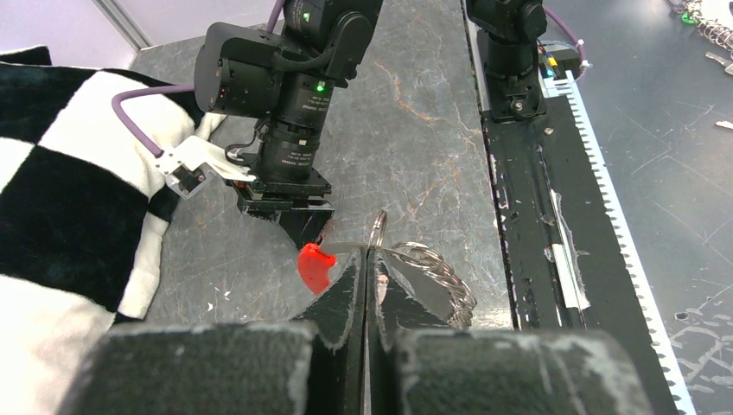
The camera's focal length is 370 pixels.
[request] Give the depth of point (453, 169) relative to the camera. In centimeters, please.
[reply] 48.2
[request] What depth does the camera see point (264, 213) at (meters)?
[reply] 0.372
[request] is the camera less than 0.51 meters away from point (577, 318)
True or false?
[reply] true
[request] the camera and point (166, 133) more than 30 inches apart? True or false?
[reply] false
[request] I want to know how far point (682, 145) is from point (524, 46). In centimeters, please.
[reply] 21.9
